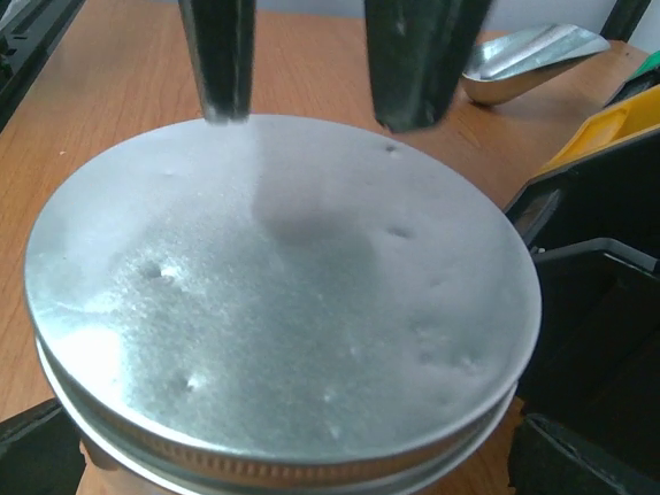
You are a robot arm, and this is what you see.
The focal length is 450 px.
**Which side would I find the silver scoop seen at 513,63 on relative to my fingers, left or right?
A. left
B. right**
B.

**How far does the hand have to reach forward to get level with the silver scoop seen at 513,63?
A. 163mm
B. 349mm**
B.

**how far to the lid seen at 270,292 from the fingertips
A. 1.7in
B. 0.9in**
A.

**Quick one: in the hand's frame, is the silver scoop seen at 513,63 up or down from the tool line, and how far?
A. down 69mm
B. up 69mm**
B.

